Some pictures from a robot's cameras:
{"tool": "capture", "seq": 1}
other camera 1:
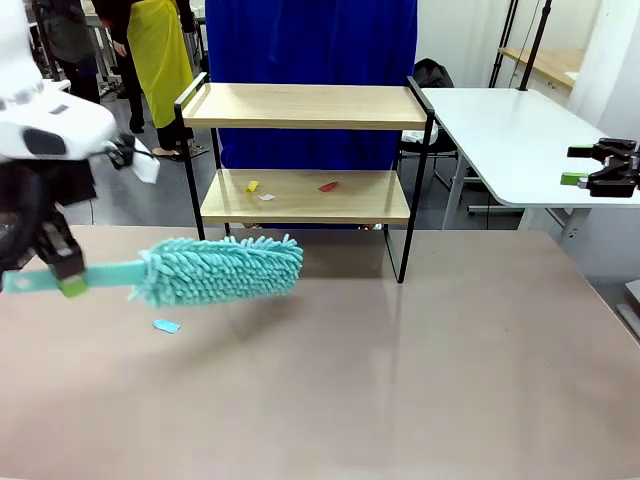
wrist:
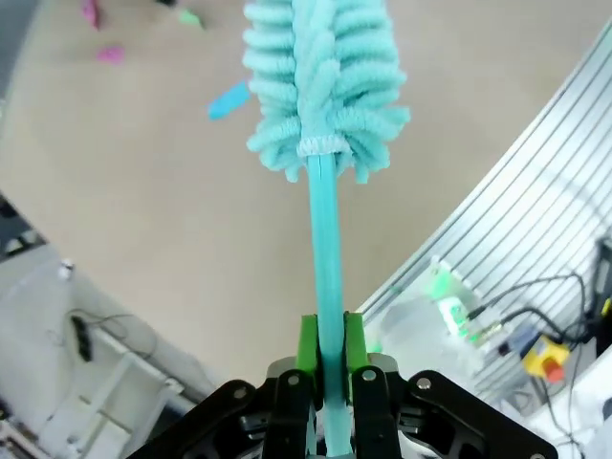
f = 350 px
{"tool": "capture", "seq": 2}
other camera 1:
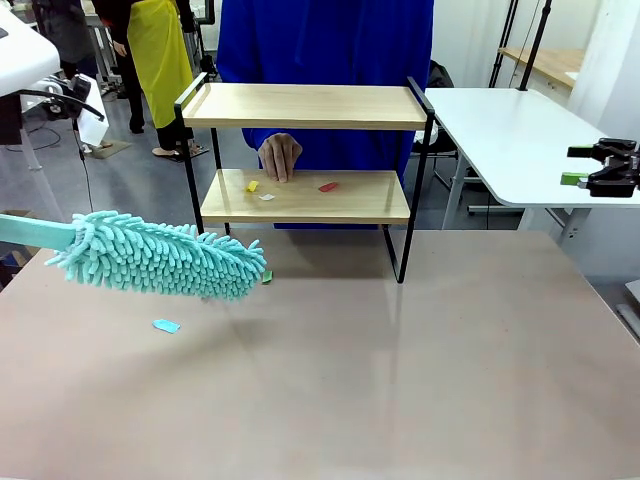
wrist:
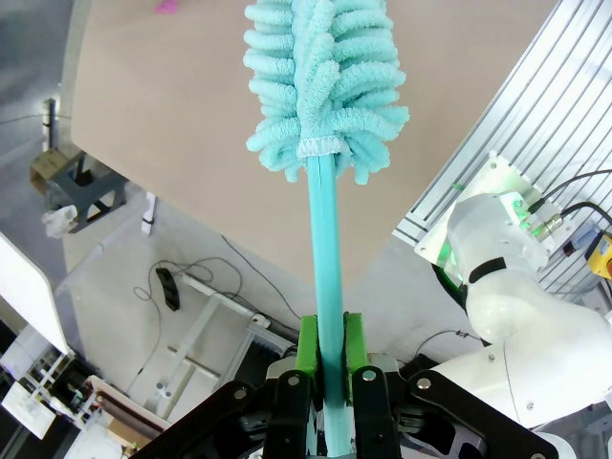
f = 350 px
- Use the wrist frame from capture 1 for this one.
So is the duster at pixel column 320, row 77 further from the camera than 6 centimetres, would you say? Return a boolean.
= True
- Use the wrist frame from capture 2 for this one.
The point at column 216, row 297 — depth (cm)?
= 195.7
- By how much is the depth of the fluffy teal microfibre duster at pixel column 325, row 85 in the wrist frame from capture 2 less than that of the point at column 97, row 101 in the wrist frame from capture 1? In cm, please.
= 24.8
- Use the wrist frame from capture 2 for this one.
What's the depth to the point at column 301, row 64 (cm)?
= 11.0
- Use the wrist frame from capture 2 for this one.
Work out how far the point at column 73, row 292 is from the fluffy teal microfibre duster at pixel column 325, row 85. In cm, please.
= 345.6
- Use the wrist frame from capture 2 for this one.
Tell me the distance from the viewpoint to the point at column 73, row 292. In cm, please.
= 269.1
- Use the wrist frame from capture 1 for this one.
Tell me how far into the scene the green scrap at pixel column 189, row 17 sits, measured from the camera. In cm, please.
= 31.1
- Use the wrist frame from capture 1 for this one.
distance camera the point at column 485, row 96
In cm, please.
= 31.8
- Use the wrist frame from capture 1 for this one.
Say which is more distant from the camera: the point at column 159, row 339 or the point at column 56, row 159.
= point at column 159, row 339
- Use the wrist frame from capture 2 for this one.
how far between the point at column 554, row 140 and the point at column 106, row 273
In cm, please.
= 271.8
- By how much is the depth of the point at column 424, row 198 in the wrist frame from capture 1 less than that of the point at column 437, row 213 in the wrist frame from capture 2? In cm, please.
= 24.1
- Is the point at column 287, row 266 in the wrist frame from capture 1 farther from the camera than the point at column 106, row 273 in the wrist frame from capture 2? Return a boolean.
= False
